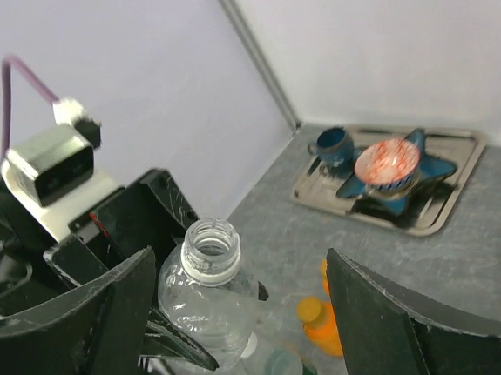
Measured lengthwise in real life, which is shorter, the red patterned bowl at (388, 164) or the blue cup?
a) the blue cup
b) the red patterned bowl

a

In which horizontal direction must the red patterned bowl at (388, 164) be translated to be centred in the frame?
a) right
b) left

b

